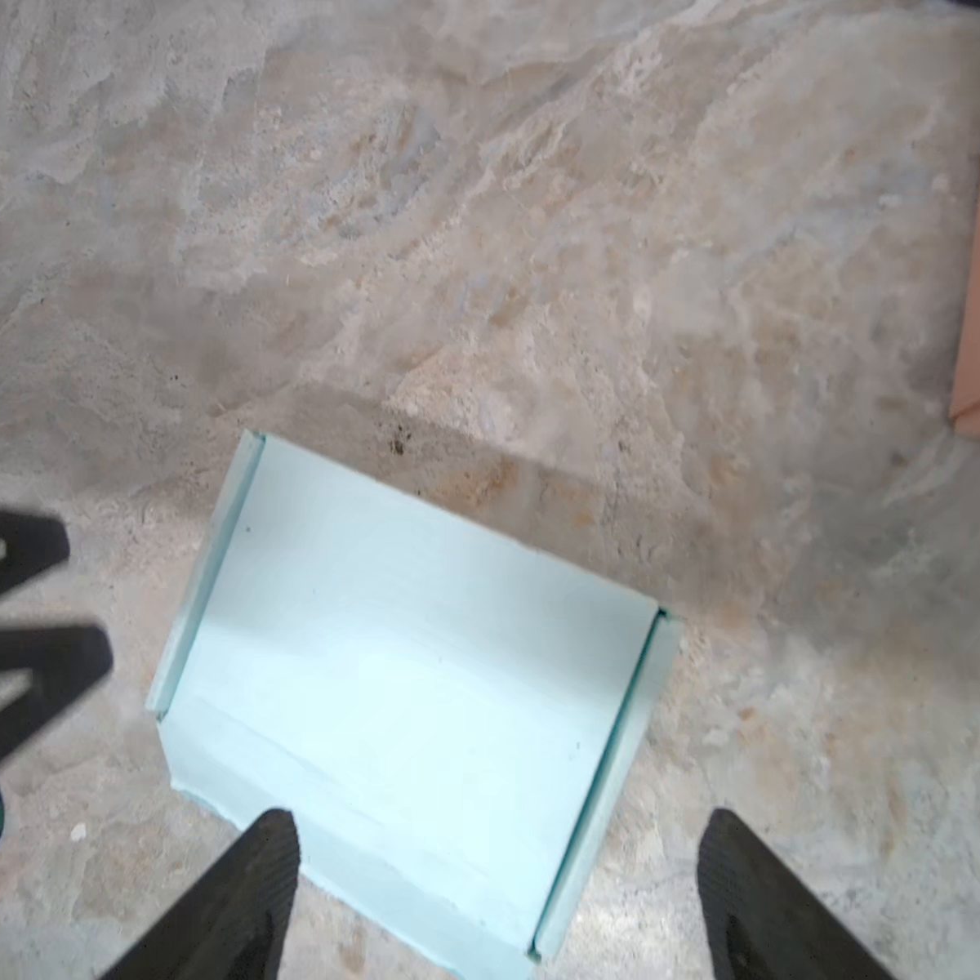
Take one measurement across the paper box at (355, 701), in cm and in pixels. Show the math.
True span ≈ 15.6 cm
Endpoints: (175, 624), (611, 812)
Apparent span = √((611 - 175)² + (812 - 624)²) = 475 px
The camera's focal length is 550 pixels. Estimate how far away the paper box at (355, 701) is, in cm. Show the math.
Depth = focal length × true span / apparent span = 550 × 15.6 / 475 = 18.1 cm
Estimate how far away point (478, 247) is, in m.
0.224
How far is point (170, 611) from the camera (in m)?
0.245
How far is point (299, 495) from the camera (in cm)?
18.9
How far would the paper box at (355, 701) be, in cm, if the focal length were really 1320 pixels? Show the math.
Depth = focal length × true span / apparent span = 1320 × 15.6 / 475 = 43.4 cm
